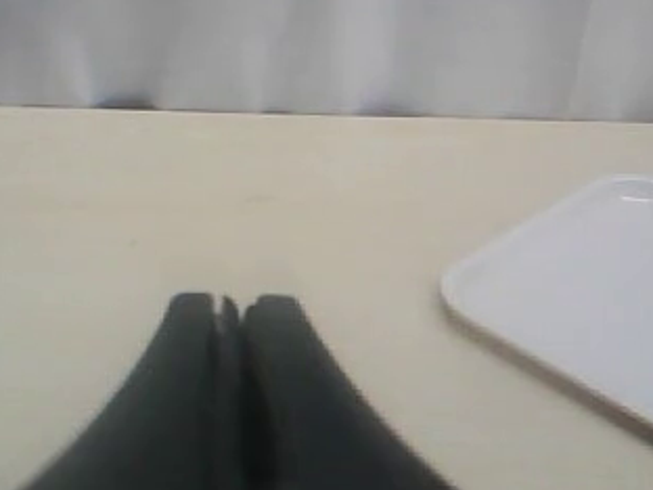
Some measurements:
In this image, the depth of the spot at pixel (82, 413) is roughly 44.2cm.
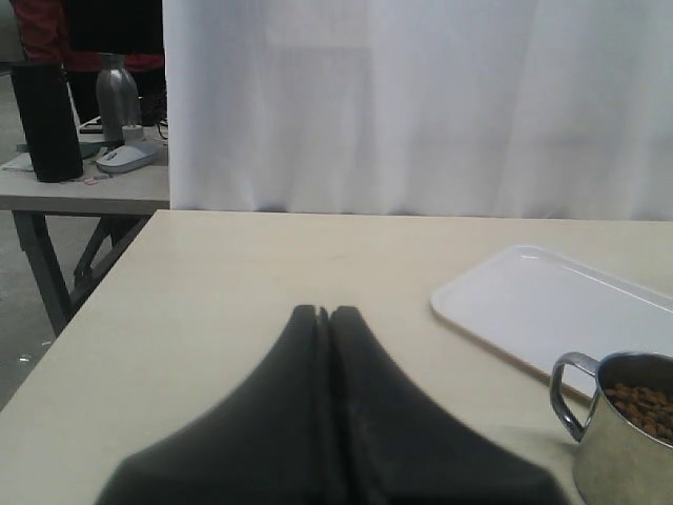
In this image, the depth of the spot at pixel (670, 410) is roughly 31.9cm.
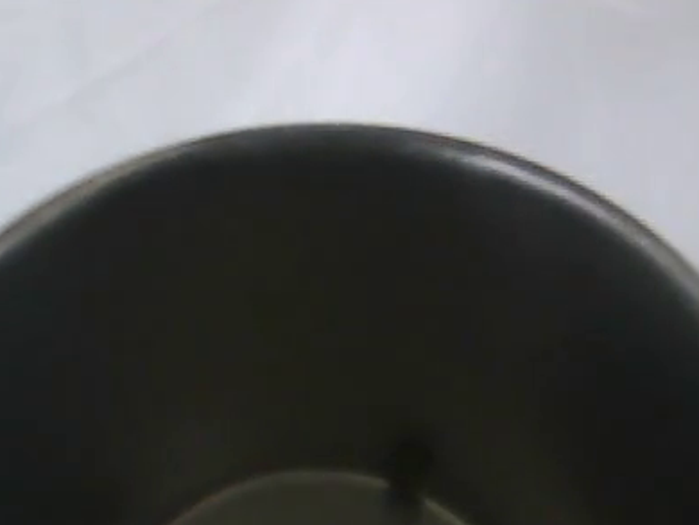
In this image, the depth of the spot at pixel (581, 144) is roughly 32.0cm.
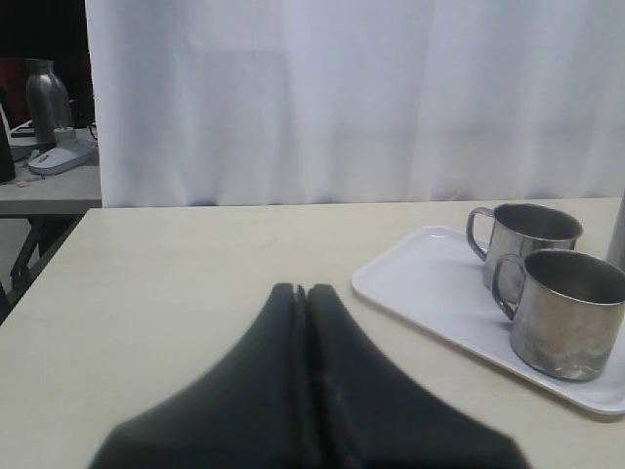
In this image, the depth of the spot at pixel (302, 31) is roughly 61.0cm.
